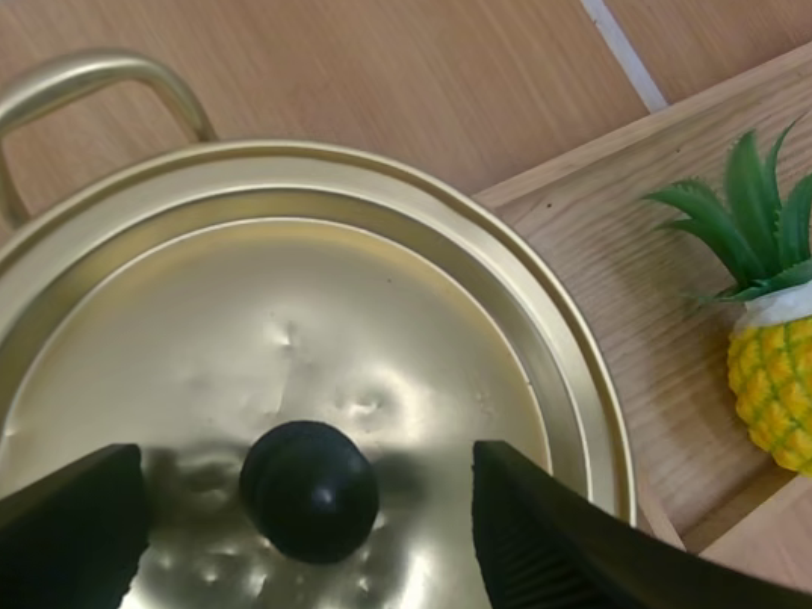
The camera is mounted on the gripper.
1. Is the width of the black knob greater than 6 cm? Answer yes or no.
no
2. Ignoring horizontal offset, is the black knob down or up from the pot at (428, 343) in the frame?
down
